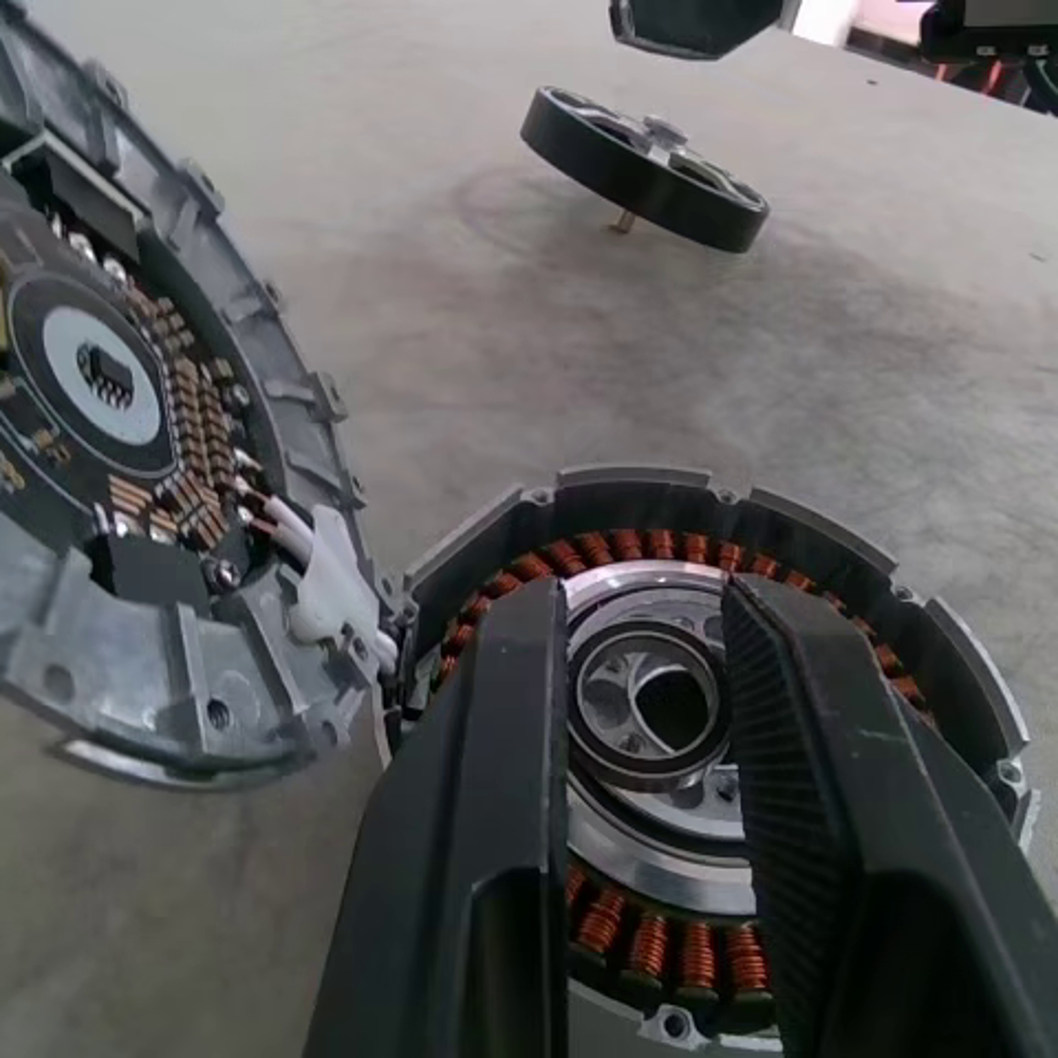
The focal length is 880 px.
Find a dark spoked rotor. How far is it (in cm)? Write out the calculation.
Position in the image: (635, 164)
Edges: (538, 91), (740, 252)
Apparent span = √((740 − 538)² + (252 − 91)²) = 258 px
Real span ≈ 7.4 cm
Depth = focal length × real span / apparent span = 880 × 7.4 / 258 = 25.2 cm
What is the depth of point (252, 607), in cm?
8.6
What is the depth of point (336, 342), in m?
0.202
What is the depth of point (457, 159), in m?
0.292
